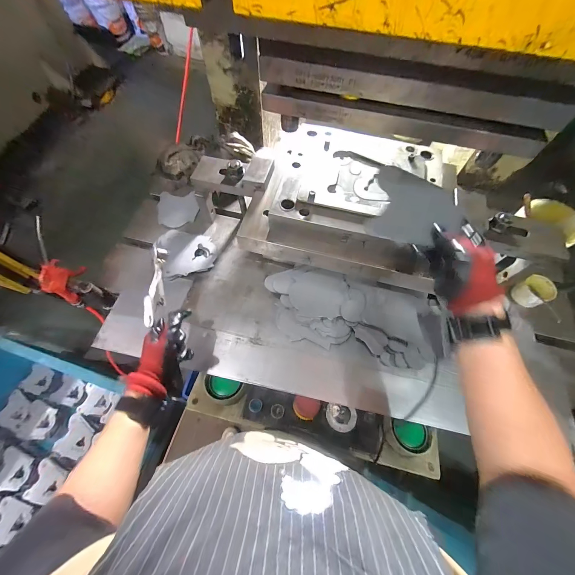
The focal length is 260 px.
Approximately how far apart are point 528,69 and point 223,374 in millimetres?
593

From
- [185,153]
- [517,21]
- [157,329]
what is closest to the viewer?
[517,21]

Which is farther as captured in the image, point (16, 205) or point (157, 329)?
point (16, 205)

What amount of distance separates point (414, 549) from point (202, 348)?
473 mm

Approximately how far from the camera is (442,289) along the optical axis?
373 millimetres

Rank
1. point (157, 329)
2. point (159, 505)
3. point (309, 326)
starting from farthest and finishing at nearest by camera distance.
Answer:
point (309, 326) > point (157, 329) > point (159, 505)

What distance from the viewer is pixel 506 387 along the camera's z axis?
30.7 cm

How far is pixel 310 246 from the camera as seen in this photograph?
1.717 ft

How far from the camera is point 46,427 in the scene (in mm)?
1132

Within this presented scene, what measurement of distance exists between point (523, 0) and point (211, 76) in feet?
2.616

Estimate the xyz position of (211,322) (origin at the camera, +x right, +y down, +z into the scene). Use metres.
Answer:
(-0.170, 0.079, 0.589)

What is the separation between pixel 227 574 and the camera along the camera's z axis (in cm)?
17.8

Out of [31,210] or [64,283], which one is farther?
[31,210]

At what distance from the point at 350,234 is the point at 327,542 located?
0.423 m

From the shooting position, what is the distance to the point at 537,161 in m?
2.030

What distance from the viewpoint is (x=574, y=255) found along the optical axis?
6.332 feet

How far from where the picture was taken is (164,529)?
199mm

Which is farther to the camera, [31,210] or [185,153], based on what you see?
[31,210]

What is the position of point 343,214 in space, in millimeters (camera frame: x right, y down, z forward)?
(105, -137, 489)

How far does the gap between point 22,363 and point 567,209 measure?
6.674ft

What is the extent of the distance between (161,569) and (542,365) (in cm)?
77.1

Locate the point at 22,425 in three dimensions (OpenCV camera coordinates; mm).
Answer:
(-1177, 613, 1160)

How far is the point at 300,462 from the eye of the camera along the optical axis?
0.914 ft
